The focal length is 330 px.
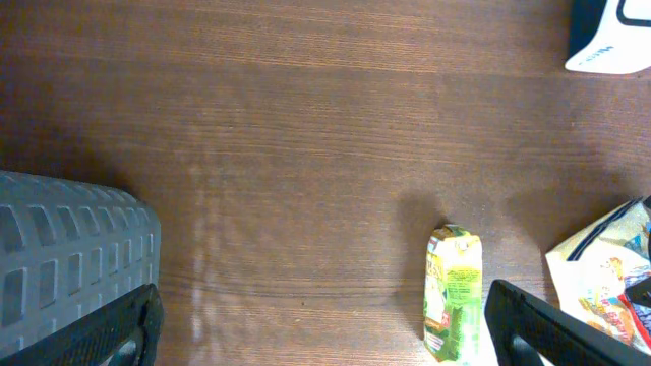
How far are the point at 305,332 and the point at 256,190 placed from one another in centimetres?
17.3

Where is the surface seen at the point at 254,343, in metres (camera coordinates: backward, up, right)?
(-0.376, -0.182, -0.083)

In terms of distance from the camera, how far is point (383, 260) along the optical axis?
0.380 metres

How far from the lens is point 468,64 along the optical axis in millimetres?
388

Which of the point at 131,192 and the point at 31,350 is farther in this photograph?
the point at 131,192

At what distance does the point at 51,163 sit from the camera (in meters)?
0.380

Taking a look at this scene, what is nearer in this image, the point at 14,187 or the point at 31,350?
the point at 31,350

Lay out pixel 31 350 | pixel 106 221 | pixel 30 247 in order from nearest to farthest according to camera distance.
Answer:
pixel 31 350 < pixel 30 247 < pixel 106 221

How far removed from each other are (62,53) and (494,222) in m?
0.544

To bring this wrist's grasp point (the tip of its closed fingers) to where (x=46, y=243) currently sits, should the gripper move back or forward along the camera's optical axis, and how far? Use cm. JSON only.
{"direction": "forward", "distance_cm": 9.7}

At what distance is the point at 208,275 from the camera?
14.89 inches

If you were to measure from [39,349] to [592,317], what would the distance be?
49.0 centimetres

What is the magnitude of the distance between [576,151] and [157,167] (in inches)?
19.36

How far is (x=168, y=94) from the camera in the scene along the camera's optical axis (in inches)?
15.10

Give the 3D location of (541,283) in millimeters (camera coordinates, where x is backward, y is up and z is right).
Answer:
(-382, -116, 250)

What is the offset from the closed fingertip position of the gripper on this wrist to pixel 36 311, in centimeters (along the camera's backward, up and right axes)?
(-8.7, -3.8, -16.1)

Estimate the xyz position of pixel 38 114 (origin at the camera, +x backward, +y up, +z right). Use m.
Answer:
(-0.381, 0.081, -0.337)

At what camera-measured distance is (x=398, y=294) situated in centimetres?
38.0

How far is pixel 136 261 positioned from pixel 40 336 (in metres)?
0.121

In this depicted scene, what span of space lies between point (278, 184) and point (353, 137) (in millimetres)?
103

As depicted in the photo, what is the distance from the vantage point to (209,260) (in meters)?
0.379

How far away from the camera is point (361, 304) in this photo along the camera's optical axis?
379mm

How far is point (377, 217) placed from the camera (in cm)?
38.2

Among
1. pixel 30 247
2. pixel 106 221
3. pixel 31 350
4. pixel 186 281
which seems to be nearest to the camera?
pixel 31 350

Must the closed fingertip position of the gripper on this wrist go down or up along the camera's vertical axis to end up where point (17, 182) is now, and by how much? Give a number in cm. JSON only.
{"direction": "up", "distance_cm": 3.5}

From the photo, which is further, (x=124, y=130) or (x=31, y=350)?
(x=124, y=130)

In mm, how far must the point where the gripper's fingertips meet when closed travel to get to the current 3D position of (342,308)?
304
